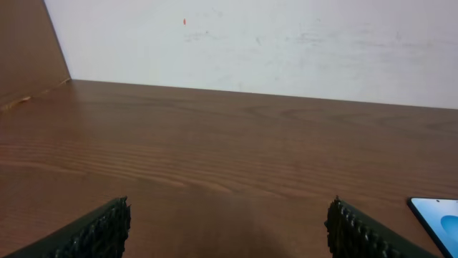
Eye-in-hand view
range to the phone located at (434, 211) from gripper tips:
0.333 m
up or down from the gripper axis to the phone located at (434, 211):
down
